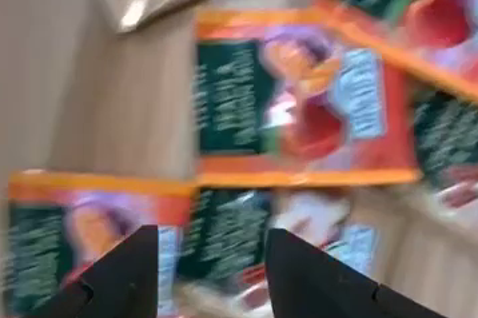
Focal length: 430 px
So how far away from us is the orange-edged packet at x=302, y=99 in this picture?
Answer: 16 centimeters
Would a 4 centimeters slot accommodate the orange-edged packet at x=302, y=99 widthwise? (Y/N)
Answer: N
